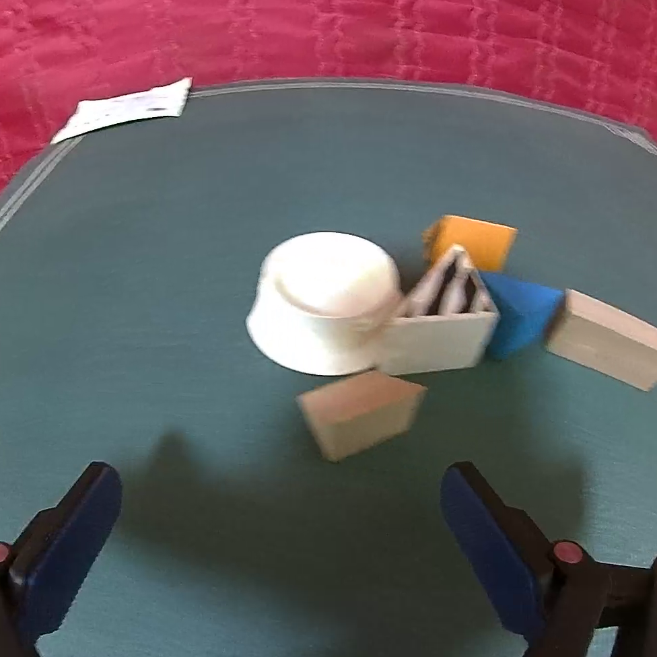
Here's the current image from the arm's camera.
Q1. Would the paper slip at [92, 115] take up more of the picture if it were relocated to the blue block at [526, 307]'s position?
A1. Yes.

Q2. If the paper slip were packed so it is in the same image column as the pale wooden block at [593, 334], would that mean pushing it left?
A2. No.

Q3. Between the pale wooden block at [593, 334] and the paper slip, which has the smaller pixel column number, counting from the image's left edge: the paper slip or the pale wooden block at [593, 334]?
A3. The paper slip.

Q4. Does nudging the blue block at [526, 307] on its right side, as the camera sees it, move it closer or farther, relative to the small brown wooden block at [350, 416]?
A4. Closer.

